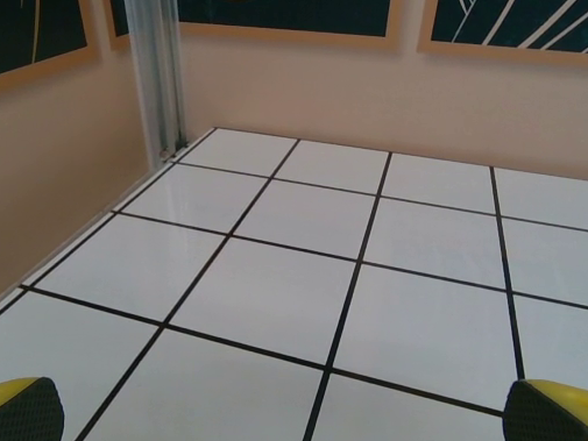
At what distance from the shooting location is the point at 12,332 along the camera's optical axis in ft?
0.862

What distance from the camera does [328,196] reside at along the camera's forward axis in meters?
0.412

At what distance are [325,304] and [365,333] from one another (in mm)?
33

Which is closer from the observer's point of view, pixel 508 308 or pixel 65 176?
pixel 508 308

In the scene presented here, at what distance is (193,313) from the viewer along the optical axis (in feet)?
0.924

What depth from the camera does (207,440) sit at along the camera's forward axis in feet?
0.690

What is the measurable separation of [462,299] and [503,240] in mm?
87

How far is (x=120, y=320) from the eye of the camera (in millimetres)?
274

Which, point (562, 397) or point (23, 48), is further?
point (23, 48)

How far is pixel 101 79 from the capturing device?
0.421 metres

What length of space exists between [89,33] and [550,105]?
425 millimetres

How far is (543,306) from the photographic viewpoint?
298mm

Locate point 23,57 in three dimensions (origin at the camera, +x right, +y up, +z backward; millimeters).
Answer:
(-204, 123, -340)

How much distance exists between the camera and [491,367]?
25.5 centimetres

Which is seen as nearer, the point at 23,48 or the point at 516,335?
the point at 516,335

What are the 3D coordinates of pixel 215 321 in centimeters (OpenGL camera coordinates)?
(-4.7, -6.1, -27.6)

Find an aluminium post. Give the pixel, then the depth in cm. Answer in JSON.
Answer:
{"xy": [156, 56], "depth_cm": 46.8}

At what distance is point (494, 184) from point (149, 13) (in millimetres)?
368
